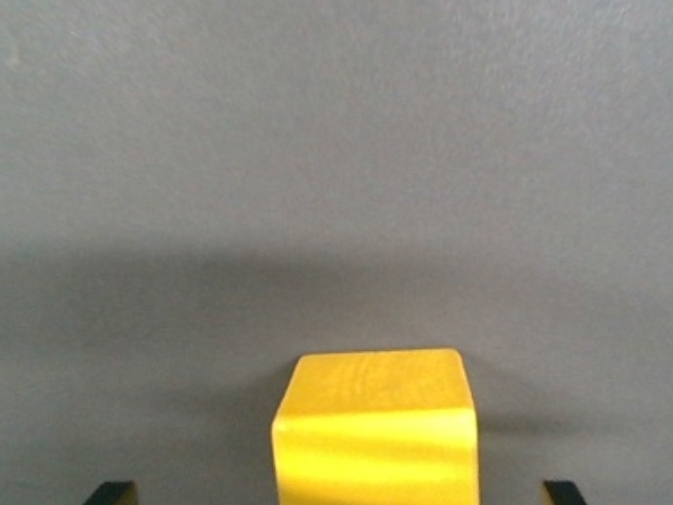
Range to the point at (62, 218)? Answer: 215 millimeters
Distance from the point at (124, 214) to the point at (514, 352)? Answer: 129 millimeters
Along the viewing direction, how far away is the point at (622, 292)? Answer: 207 millimeters
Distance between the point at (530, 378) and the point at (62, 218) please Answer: 155 millimeters
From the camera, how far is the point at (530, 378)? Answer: 213 millimeters
